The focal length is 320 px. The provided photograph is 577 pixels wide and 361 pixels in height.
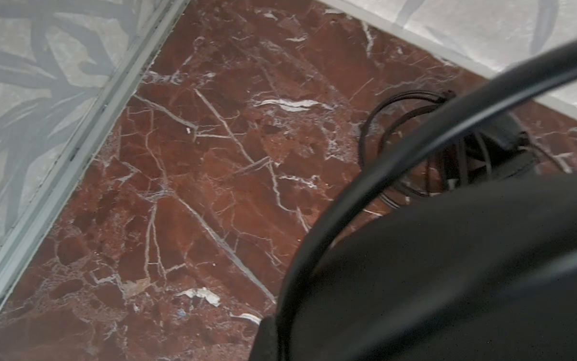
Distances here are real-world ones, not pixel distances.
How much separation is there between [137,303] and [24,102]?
0.276m

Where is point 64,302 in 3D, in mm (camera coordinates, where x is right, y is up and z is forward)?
(-278, -139, 413)

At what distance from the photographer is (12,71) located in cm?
36.7

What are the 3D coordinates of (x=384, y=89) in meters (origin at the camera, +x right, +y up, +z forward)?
(0.156, 0.140, 0.517)

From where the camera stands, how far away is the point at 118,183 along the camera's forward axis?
1.466 feet

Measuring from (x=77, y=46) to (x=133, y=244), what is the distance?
26.8 cm

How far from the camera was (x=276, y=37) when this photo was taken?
0.517m

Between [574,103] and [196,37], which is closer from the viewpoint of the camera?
[196,37]

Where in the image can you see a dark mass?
(527, 291)

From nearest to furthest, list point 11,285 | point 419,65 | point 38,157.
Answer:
1. point 11,285
2. point 38,157
3. point 419,65

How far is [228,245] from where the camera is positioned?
0.445 metres

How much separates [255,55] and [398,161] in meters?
0.486

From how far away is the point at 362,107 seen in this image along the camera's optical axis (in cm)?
50.7

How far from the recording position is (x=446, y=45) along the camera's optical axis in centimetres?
55.2

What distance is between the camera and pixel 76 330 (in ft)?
1.341

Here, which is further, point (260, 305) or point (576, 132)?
point (576, 132)

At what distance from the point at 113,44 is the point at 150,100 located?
0.121 m

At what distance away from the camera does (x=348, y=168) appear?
1.590ft
